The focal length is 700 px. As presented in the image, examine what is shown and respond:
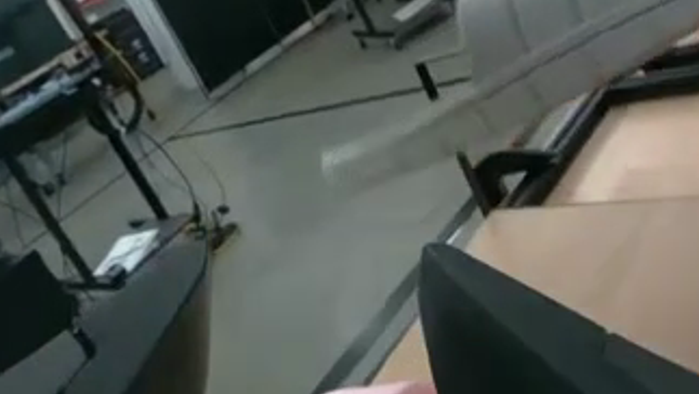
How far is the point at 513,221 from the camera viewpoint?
551 millimetres

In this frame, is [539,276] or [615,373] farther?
[539,276]

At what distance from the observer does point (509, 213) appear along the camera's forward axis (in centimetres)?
56.1

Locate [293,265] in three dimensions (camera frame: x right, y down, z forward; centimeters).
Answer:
(-22.8, 26.1, 274.8)

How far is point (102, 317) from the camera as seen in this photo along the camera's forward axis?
7.6 centimetres

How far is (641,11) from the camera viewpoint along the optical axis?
27.9 cm

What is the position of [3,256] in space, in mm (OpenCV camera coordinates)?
(-1253, 219, 2411)

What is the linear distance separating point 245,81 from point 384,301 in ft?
11.057

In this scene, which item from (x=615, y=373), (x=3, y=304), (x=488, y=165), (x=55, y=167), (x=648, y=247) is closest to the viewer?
(x=615, y=373)

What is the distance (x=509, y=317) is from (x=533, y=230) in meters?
0.459

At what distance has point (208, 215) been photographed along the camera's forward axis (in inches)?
128.56

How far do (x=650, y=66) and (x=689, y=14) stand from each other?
0.497 metres

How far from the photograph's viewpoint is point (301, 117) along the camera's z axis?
428.7cm

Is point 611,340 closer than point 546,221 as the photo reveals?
Yes

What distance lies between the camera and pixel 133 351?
6.9 cm

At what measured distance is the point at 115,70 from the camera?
117.33 inches

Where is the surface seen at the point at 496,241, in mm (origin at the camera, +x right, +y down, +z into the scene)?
(105, 32, 539)

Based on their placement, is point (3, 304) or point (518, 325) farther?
point (3, 304)

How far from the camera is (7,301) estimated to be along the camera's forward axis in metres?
2.266

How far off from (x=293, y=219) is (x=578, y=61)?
284.4 centimetres

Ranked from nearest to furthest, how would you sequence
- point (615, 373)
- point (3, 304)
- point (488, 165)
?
point (615, 373) → point (488, 165) → point (3, 304)

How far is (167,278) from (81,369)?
2.5cm

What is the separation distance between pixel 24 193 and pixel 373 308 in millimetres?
1631
